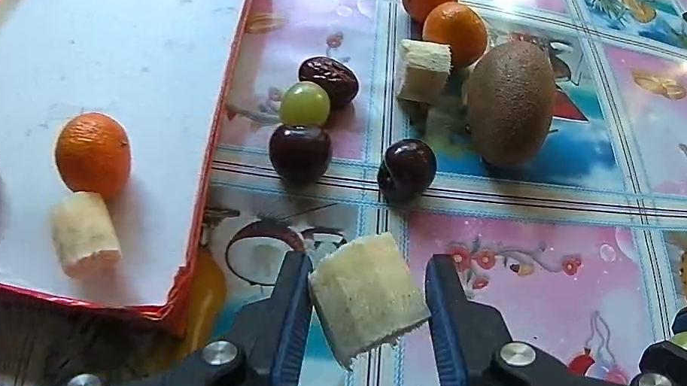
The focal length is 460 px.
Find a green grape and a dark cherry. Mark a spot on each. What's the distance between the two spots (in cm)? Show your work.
Green grape: pixel (305, 104), depth ≈ 20.6 cm
Dark cherry: pixel (300, 151), depth ≈ 18.9 cm
Difference in the image plane ≈ 2.1 cm
Depth difference = 20.6 - 18.9 = 1.7 cm
Straight-line distance = sqrt(difference in the image plane^2 + depth difference^2) = sqrt(2.1^2 + 1.7^2) = 2.7 cm
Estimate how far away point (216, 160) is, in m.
0.203
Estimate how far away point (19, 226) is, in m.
0.163
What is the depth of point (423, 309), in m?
0.099
